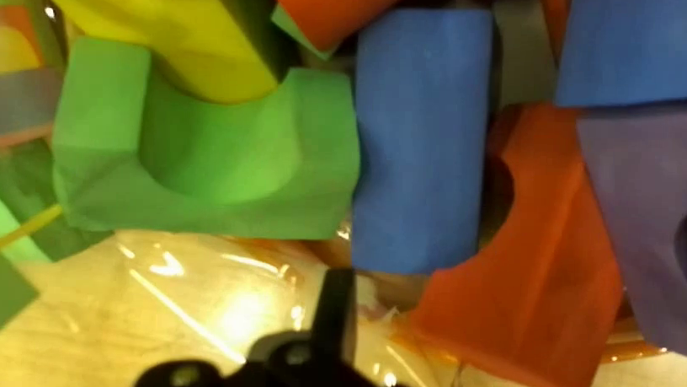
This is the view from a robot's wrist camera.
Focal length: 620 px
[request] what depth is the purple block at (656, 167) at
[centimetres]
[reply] 13.4
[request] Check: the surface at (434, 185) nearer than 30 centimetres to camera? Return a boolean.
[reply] true
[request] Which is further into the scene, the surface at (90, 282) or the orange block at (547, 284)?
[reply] surface at (90, 282)
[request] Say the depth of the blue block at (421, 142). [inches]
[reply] 6.3
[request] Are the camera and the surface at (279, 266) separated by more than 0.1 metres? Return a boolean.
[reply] true
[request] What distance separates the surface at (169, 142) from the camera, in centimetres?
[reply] 17.7
